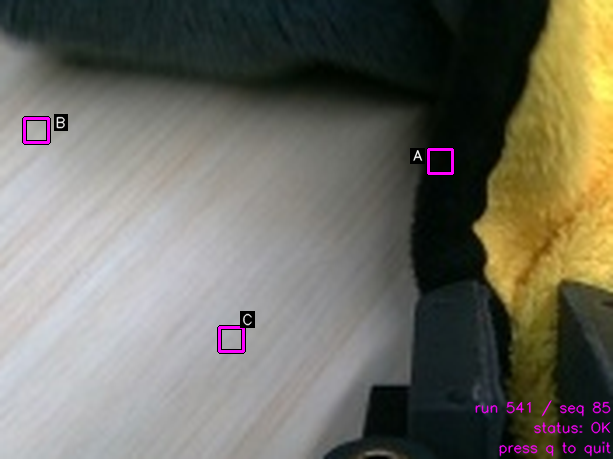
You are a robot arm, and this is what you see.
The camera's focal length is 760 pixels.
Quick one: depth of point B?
approximately 14.2 cm

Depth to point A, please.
approximately 9.9 cm

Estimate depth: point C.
approximately 11.9 cm

